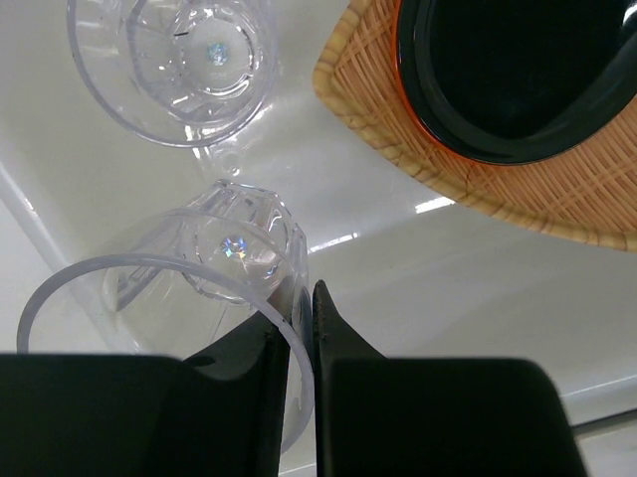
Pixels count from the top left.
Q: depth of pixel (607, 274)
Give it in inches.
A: 10.0 in.
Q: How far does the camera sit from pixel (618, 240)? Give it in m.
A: 0.231 m.
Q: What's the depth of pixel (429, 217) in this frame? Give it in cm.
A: 29.1 cm.
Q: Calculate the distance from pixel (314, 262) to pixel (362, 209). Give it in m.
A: 0.056 m.
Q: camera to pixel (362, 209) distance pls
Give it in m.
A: 0.287 m.
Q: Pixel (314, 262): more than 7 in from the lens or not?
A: Yes.
